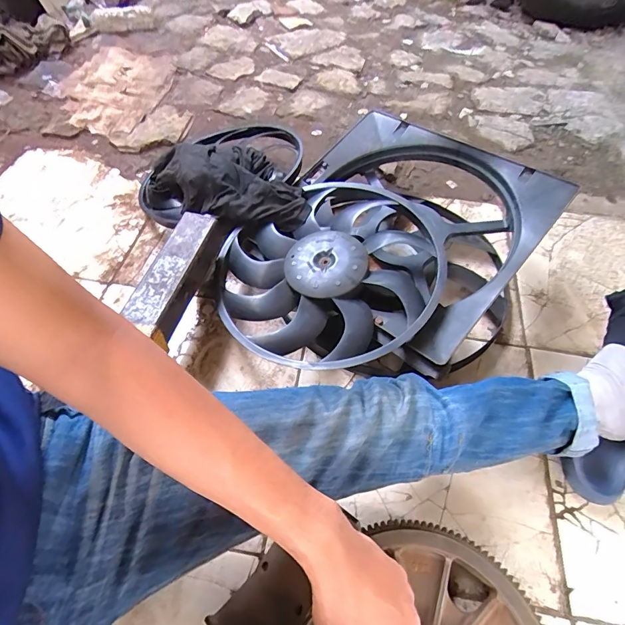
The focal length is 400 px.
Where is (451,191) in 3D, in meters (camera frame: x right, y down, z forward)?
(0.347, -0.302, 0.996)

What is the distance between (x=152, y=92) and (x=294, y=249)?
797 mm

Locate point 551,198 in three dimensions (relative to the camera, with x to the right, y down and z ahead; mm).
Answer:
(424, -202, 710)

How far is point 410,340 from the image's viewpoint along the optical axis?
2.059 feet

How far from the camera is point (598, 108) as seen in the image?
1.134 m

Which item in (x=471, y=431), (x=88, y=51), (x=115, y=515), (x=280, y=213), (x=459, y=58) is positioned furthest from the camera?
(x=459, y=58)

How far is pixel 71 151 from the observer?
1.027m

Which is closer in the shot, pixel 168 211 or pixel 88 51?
pixel 168 211

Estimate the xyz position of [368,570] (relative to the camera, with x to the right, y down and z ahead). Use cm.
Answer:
(4.3, 19.7, 30.5)

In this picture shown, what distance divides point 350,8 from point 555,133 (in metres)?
0.957

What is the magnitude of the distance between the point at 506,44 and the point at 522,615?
5.340 feet

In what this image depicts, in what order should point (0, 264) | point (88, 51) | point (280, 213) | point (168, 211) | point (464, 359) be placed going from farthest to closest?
point (88, 51), point (168, 211), point (280, 213), point (464, 359), point (0, 264)

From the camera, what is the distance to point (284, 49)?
4.438 feet

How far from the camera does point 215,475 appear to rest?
0.295 meters

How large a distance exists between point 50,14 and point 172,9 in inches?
15.34

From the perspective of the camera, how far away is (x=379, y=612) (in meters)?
0.291

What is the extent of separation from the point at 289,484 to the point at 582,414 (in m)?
0.463

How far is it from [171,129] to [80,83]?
35.6cm

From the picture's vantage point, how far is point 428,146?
0.843 m

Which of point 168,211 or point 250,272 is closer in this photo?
point 250,272

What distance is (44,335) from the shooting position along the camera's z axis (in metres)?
0.249

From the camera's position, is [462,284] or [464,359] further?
[462,284]

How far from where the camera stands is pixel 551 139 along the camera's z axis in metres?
1.137
